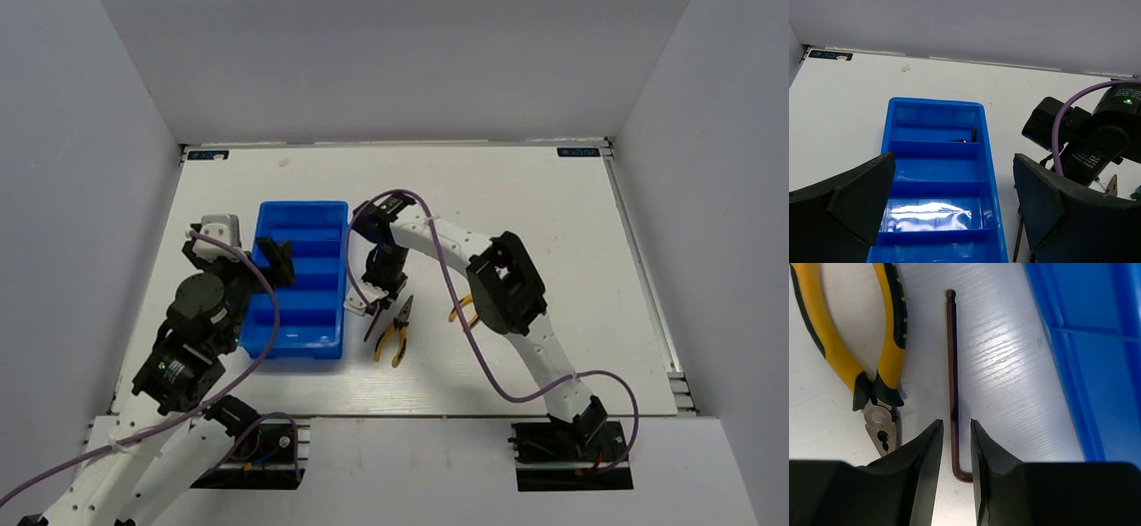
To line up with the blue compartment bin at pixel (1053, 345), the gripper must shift right.
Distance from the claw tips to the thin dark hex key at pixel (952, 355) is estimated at 4.5 cm.
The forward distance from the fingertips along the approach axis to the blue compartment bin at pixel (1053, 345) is 3.5 cm.
